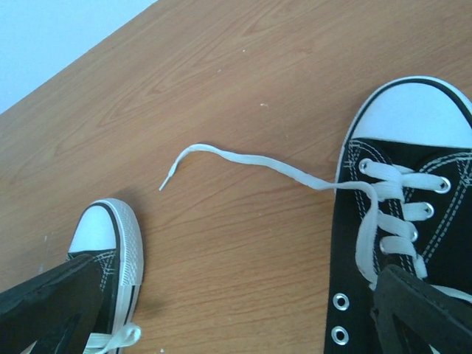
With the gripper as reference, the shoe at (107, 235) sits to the left.
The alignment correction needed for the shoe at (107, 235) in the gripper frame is 122mm to the left and 91mm down.
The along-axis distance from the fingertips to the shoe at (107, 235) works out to 141mm.
